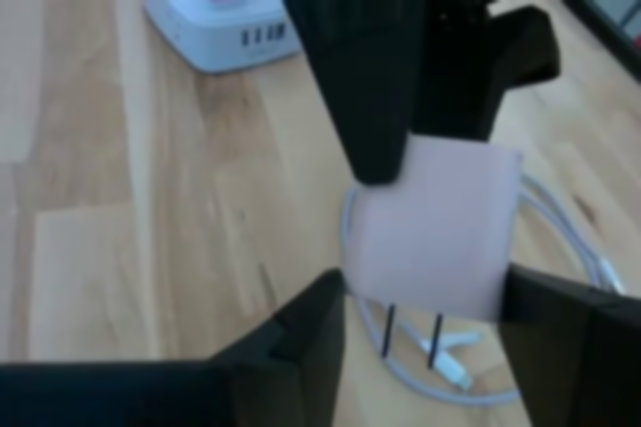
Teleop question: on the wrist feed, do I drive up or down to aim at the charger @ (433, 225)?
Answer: up
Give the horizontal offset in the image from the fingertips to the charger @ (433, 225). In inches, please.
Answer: right: 0.2
